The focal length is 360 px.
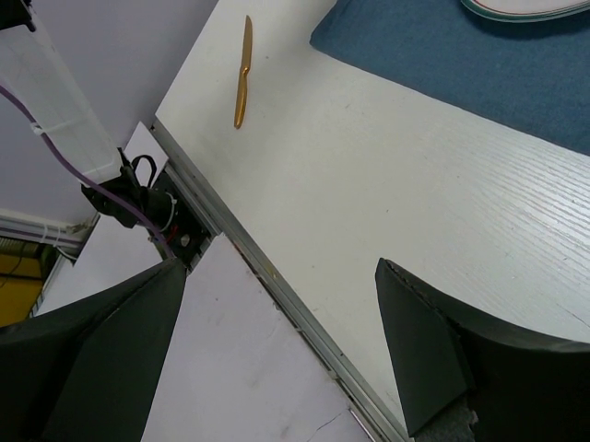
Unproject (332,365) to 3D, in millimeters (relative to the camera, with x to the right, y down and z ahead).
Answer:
(37, 137, 356)

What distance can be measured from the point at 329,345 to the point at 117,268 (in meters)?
0.504

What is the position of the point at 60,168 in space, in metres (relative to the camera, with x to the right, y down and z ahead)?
(-0.495, -0.121, 0.753)

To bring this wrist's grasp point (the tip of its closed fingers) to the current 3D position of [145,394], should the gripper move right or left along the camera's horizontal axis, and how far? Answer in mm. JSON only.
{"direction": "left", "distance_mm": 40}

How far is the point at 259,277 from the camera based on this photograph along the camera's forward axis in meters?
0.448

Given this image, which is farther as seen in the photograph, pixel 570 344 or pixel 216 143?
pixel 216 143

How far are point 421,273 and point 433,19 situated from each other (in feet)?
0.867

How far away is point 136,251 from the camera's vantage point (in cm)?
66.1

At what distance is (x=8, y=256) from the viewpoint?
2792mm

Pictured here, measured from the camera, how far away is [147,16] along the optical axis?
27.25 inches

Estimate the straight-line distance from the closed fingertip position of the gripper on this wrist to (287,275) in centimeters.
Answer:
27.5

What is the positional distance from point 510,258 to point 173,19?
0.746 metres

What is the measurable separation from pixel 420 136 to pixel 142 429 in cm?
33.3

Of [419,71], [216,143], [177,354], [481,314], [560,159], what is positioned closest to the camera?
[481,314]

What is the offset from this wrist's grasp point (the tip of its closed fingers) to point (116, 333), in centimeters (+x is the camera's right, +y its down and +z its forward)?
(-4.0, 1.1, -5.7)

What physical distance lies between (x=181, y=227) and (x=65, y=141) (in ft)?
0.657

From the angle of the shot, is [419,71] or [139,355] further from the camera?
[419,71]

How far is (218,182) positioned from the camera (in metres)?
0.552

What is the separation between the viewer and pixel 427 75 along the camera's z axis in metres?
0.363

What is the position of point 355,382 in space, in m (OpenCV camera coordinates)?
(0.056, 0.147, 0.337)

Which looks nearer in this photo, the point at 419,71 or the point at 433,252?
the point at 433,252

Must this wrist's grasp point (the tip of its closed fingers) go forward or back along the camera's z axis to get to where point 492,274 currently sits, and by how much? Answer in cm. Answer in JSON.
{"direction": "forward", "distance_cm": 13.6}

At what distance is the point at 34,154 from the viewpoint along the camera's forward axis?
28.03 inches

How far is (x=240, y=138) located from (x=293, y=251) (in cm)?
21.7

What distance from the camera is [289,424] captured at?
0.369 metres

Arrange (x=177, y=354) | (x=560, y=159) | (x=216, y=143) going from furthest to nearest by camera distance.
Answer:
(x=216, y=143) > (x=177, y=354) > (x=560, y=159)

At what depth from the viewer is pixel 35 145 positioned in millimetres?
704
